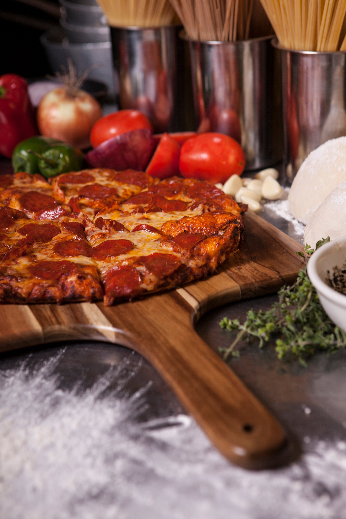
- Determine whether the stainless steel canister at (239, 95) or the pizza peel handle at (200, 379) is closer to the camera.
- The pizza peel handle, by the look of it.
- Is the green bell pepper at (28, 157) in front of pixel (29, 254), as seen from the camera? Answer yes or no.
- no
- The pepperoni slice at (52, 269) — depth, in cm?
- The pepperoni slice at (52, 269) sits about 67.9cm away.
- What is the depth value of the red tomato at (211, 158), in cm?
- Around 86.9cm.
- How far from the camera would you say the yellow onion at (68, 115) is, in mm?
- Its depth is about 997mm.
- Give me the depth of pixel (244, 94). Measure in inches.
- It's 35.1in away.
